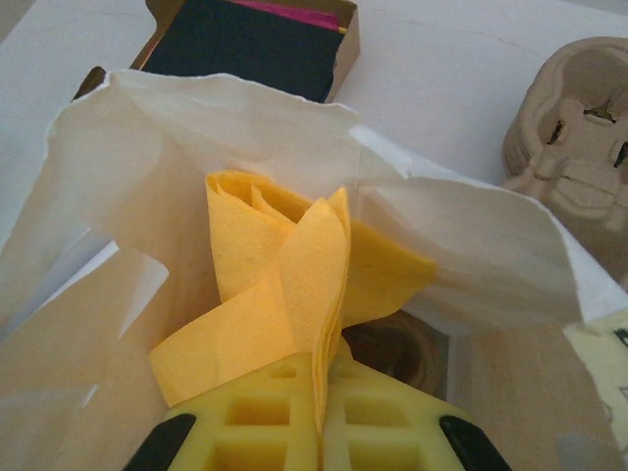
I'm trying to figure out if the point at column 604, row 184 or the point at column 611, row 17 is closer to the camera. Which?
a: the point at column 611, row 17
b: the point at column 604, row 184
b
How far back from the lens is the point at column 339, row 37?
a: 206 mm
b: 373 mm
b
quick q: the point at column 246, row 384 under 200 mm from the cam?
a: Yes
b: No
a
